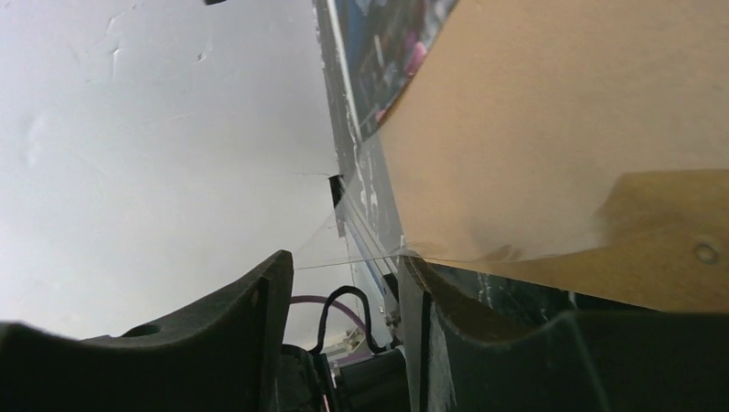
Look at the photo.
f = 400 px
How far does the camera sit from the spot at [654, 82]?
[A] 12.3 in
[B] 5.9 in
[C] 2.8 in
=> [C] 2.8 in
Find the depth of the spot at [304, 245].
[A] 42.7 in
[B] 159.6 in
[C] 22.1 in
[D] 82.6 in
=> [C] 22.1 in
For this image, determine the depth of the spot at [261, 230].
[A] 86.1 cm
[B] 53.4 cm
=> [B] 53.4 cm
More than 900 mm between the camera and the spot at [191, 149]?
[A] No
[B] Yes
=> [A] No
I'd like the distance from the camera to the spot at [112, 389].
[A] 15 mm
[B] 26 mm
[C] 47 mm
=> [C] 47 mm
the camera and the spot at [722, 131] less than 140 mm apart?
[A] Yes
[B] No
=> [A] Yes
